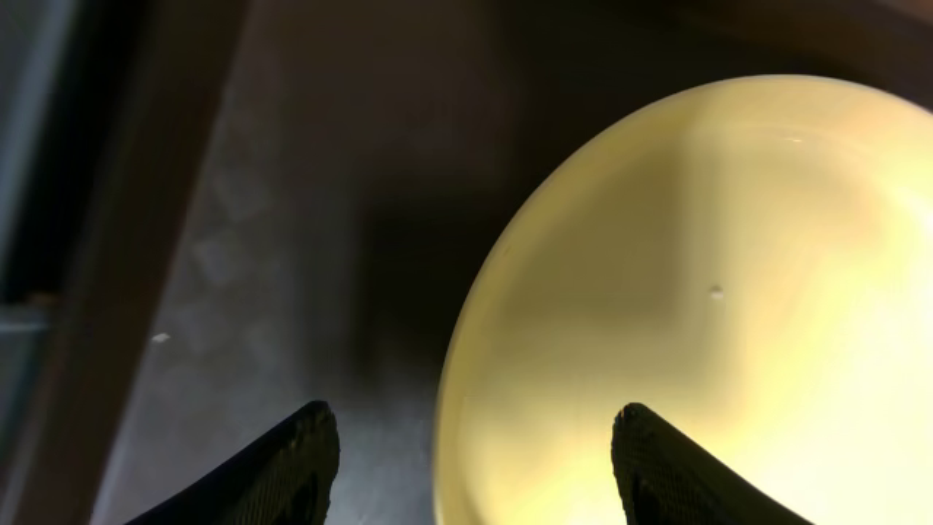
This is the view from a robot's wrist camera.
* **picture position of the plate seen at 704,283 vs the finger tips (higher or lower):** higher
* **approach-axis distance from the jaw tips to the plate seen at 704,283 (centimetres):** 4.8
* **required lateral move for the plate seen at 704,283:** right
